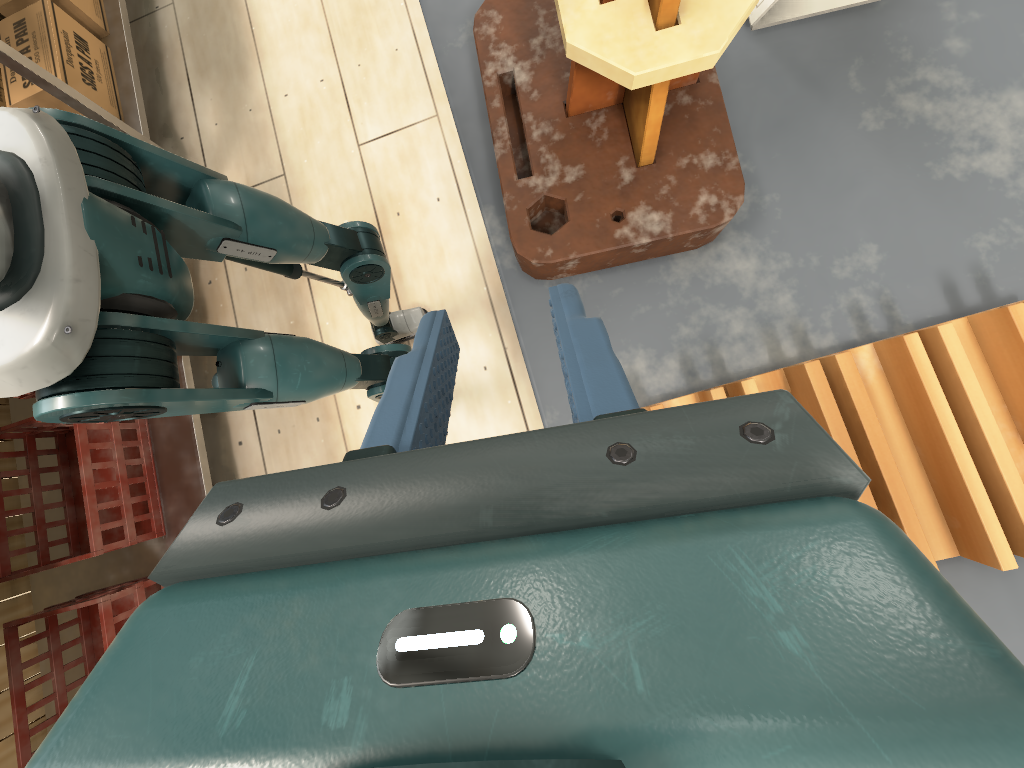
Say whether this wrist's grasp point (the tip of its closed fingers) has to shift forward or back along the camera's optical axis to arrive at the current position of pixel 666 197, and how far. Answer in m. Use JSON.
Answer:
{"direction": "forward", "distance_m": 0.147}

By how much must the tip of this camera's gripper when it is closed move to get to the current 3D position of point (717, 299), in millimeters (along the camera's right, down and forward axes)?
(184, -48, 174)

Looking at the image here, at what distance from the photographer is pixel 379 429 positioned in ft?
0.318

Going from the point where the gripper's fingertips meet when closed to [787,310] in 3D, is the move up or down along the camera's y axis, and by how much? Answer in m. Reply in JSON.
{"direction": "up", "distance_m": 0.036}

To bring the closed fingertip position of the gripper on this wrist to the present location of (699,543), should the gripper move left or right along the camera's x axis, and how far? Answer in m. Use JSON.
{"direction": "right", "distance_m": 0.027}

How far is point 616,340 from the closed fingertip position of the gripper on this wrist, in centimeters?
20.8

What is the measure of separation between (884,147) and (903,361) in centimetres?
19.2

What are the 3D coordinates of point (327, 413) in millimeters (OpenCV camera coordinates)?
(-644, 103, 1291)

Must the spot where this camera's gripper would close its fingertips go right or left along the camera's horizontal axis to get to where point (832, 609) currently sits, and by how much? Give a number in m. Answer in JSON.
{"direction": "right", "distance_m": 0.037}

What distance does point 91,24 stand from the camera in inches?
48.95

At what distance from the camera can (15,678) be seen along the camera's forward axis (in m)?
0.930

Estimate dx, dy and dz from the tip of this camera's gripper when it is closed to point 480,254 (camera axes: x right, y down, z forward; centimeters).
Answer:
(-10.4, -41.7, 111.5)

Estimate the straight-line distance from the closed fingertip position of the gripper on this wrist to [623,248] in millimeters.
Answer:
199

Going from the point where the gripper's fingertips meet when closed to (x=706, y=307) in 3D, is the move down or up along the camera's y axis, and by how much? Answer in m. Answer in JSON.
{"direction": "up", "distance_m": 0.041}

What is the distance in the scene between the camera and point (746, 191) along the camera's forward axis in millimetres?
329

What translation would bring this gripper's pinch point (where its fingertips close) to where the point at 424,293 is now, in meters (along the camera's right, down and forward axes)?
(-0.299, -0.287, 1.130)

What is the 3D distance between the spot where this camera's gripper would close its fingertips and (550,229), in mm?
219

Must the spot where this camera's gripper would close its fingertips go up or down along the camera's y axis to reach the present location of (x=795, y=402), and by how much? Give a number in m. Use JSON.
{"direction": "down", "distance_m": 0.029}

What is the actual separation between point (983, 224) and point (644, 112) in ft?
0.975

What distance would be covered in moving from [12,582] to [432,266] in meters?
1.613
